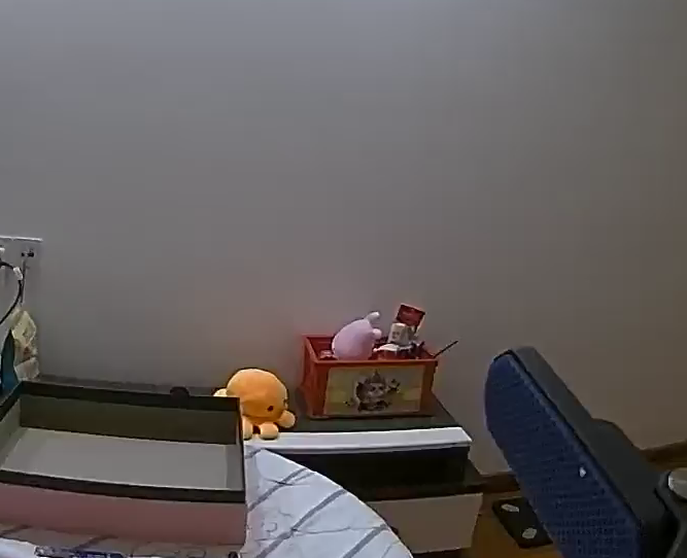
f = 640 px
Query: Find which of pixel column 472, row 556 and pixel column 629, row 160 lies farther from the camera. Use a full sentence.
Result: Given pixel column 472, row 556 and pixel column 629, row 160, the farther one from the lens is pixel column 629, row 160.
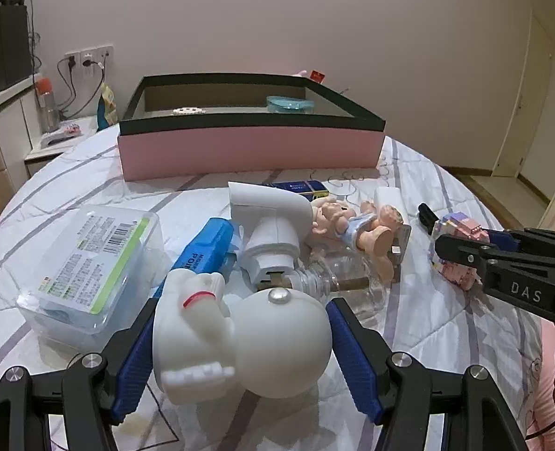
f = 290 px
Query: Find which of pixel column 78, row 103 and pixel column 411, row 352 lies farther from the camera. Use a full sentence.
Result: Given pixel column 78, row 103 and pixel column 411, row 352, the farther one from the lens is pixel column 78, row 103.
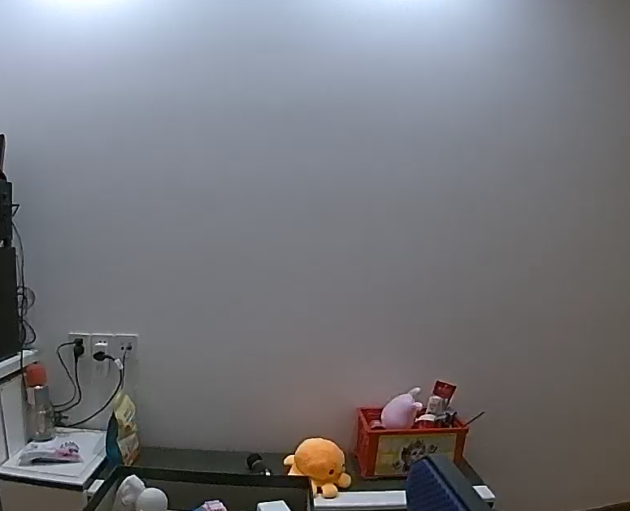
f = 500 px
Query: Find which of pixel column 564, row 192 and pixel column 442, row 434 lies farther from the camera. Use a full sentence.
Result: Given pixel column 564, row 192 and pixel column 442, row 434, the farther one from the lens is pixel column 564, row 192.
